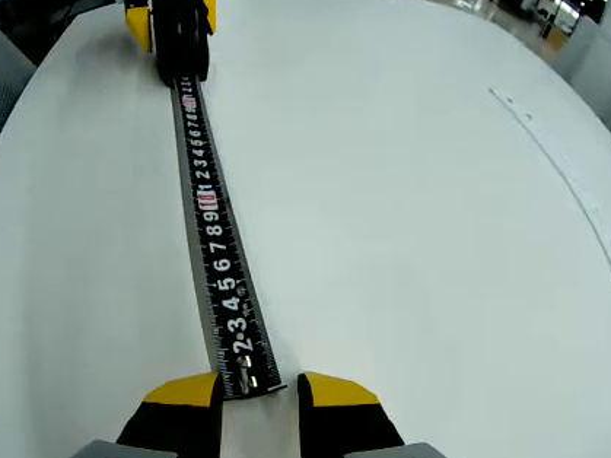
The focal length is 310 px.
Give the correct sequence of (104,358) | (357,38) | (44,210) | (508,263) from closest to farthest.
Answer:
(104,358) < (44,210) < (508,263) < (357,38)

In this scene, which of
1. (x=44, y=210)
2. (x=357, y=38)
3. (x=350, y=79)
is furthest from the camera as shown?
(x=357, y=38)

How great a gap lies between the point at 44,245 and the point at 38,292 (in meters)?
0.031

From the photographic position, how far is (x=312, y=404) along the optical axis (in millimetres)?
85

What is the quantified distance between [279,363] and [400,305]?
7.0 cm

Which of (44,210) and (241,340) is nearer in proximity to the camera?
(241,340)

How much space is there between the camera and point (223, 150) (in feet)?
0.635

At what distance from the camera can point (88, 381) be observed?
109 millimetres

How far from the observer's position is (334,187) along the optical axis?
0.624 ft

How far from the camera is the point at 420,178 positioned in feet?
0.678

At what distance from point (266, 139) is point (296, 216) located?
65 mm

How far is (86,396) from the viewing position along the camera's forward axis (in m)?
0.105

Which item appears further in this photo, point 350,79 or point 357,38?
point 357,38

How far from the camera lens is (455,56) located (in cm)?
34.9

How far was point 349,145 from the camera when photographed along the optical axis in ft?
0.697

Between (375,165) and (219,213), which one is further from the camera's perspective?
(375,165)

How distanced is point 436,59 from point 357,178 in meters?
0.262

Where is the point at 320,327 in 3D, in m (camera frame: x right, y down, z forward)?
(0.008, 0.048, 0.145)

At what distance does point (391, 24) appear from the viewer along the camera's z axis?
36.9 centimetres

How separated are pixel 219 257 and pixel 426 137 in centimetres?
18.8

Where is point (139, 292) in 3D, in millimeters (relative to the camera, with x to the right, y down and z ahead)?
(-83, 33, 138)

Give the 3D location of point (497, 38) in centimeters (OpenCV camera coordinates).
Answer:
(44.2, -40.4, 48.5)

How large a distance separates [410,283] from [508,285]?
0.262ft
